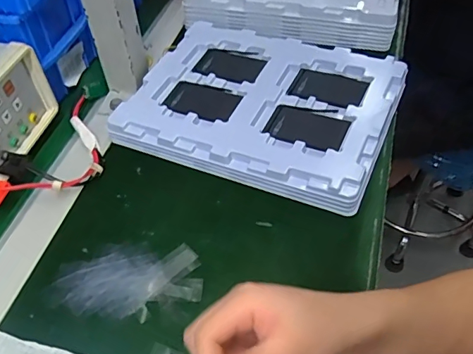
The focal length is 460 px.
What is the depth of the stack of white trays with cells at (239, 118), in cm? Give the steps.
Edges: (146, 73), (381, 148)
Physical span: about 27.6 cm
Span in pixels = sqrt((381 - 146)^2 + (148 - 73)^2) = 247 px
Distance from the camera = focal length * physical span / span in pixels = 460 * 27.6 / 247 = 51.4 cm
